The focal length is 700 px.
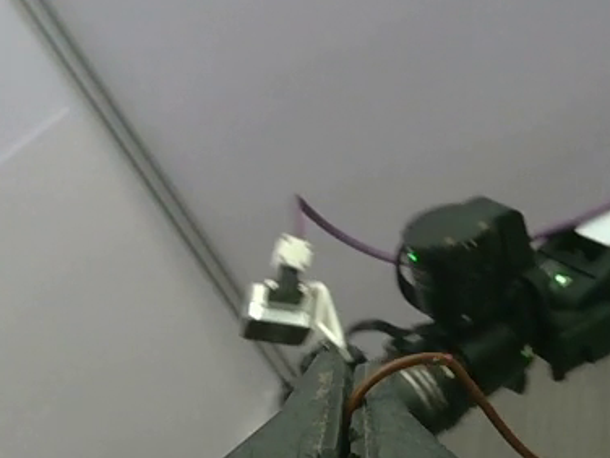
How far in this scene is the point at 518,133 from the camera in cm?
85.9

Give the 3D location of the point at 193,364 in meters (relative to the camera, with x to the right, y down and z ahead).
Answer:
(-0.169, 0.209, 1.079)

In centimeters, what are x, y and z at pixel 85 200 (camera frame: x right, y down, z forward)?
(-29.6, -3.7, 98.2)

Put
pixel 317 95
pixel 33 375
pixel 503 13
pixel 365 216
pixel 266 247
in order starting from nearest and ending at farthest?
pixel 503 13, pixel 33 375, pixel 317 95, pixel 365 216, pixel 266 247

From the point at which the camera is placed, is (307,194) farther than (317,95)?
Yes

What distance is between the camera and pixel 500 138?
87.2 cm

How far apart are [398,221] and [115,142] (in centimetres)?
42.5

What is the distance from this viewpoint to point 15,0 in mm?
963

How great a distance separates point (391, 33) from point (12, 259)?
52.8cm

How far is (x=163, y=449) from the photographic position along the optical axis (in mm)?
985

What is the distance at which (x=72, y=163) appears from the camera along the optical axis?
0.976m

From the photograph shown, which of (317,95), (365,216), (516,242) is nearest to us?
(516,242)

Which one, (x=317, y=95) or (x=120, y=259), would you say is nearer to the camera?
(x=317, y=95)

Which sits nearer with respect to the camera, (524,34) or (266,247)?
(524,34)

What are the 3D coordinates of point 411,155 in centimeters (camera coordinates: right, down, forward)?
(14.1, -9.6, 92.5)

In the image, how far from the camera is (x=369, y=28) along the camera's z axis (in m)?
0.850

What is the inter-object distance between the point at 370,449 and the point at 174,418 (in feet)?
3.212

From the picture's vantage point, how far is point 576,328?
401mm

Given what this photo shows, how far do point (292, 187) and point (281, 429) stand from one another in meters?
0.923

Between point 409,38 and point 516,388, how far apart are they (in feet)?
1.705

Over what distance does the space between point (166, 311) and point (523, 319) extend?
732 millimetres

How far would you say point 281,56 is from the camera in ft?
2.979

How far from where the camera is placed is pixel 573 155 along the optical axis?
850 mm
